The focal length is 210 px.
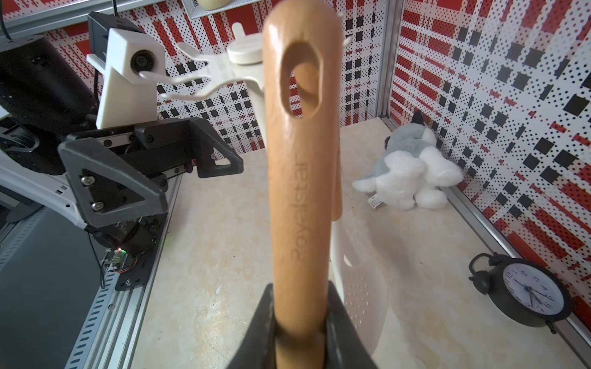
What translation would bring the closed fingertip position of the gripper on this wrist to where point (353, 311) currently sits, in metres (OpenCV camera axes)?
(0.059, 0.078, 0.126)

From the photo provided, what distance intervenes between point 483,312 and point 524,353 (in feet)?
0.19

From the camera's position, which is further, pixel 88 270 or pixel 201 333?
pixel 88 270

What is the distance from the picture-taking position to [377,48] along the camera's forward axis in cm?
62.9

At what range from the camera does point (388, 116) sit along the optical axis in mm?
762

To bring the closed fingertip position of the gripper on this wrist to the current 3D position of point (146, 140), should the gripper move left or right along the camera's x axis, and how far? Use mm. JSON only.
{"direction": "left", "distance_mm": 143}

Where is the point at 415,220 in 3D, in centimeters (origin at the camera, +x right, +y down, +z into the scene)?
(26.7, 8.1, 46.9)

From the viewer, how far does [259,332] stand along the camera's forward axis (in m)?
0.07

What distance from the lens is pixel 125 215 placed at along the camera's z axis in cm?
16.6

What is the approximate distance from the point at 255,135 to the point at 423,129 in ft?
1.72

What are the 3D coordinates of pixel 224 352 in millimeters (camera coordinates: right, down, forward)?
(-131, 285, 369)

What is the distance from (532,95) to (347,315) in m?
0.47

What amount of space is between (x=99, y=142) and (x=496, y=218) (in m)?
0.66

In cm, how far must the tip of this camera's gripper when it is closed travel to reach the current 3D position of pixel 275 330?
2.4

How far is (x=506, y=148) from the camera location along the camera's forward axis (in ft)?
1.29

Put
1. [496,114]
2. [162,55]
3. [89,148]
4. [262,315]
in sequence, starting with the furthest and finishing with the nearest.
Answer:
[496,114] > [162,55] > [89,148] > [262,315]

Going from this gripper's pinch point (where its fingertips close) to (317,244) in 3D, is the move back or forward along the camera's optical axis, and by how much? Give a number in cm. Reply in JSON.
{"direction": "back", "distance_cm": 3.4}

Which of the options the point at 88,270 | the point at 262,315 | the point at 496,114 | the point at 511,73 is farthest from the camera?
the point at 88,270

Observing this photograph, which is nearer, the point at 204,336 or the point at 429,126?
the point at 204,336

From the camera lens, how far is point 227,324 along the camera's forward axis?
1.303 feet

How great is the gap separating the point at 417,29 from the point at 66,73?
2.194 ft

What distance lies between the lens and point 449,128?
515 mm

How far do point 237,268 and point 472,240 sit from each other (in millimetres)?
498

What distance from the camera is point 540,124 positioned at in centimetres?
32.9

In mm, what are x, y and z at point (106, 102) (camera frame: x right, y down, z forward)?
(-164, -63, 177)

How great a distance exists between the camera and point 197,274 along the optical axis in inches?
18.59

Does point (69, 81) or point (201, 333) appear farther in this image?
point (201, 333)
